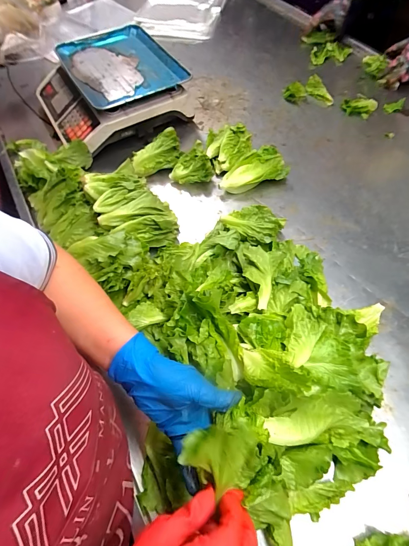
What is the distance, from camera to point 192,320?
1.370 feet

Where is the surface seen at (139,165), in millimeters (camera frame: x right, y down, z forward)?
(-145, -239, 651)

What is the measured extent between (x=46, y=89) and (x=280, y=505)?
101.3cm

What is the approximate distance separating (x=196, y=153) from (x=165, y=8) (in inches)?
35.38

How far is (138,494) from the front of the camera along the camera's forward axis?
373 mm

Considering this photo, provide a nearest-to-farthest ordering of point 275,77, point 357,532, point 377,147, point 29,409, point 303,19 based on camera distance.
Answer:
point 29,409
point 357,532
point 377,147
point 275,77
point 303,19

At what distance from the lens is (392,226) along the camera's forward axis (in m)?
0.582

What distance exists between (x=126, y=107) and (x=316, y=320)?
24.24 inches

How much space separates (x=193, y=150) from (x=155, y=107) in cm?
15.6

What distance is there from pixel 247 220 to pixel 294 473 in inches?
15.98

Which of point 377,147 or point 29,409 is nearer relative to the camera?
point 29,409

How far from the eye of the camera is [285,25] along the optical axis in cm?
103.1

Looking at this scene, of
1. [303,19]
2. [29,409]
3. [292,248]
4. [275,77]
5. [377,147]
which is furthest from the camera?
[303,19]

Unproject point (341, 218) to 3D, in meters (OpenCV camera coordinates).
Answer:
(0.281, -0.111, 0.602)

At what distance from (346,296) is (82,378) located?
442 millimetres

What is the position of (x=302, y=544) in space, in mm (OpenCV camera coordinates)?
(122, 337, 363)

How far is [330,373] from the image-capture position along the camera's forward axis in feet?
1.254

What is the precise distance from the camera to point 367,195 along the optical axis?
2.063 feet

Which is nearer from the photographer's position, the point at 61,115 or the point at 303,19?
the point at 61,115

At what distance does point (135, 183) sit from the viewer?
0.564 meters

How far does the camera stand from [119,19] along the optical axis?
3.918 feet

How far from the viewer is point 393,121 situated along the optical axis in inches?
29.36

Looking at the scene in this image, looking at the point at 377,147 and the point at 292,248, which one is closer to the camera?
the point at 292,248
